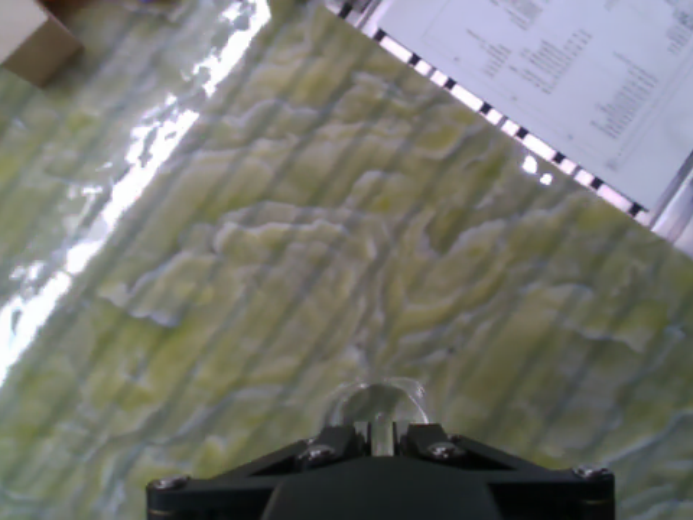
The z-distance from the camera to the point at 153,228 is 61.1 cm.
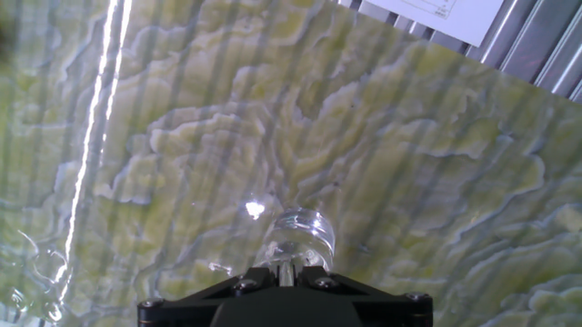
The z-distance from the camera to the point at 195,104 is 48.1 cm.
